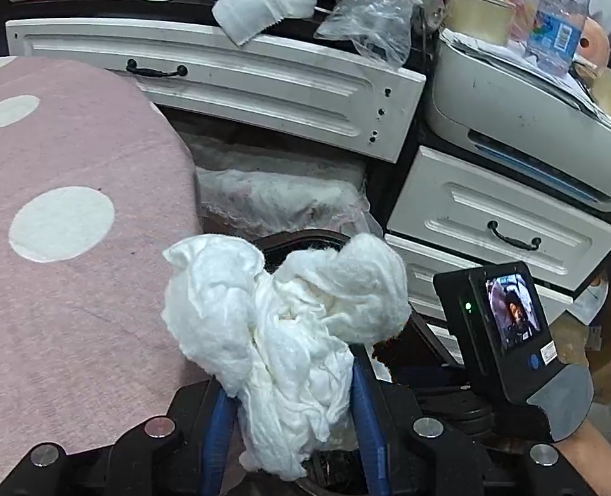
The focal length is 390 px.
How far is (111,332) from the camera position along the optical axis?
165mm

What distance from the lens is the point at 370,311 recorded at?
10.7cm

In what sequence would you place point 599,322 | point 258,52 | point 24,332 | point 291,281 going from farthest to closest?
point 599,322 → point 258,52 → point 24,332 → point 291,281

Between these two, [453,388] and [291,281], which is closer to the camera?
[291,281]

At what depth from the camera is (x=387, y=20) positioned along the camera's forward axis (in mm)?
405

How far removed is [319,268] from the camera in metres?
0.110

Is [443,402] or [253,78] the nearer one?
[443,402]

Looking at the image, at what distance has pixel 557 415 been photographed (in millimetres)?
166

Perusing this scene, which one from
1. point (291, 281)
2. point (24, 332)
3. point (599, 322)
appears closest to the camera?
point (291, 281)

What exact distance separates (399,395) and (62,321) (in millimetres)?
159

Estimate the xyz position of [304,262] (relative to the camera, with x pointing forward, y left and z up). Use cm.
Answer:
(11.2, 0.0, -0.4)

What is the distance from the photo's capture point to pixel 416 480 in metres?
0.064

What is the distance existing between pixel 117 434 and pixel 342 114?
1.630 feet

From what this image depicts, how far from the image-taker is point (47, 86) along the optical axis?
0.323 meters

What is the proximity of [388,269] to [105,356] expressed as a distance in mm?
131

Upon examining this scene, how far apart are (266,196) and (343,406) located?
1.820ft

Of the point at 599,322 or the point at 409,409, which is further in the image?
the point at 599,322

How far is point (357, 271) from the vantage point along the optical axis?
0.107m

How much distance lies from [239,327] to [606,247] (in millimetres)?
740

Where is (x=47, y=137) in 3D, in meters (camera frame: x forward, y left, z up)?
(0.261, 0.210, 0.092)

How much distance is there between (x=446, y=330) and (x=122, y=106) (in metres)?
0.713

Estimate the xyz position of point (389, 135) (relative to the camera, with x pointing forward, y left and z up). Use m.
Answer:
(0.538, -0.121, 0.162)

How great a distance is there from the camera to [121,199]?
0.744ft
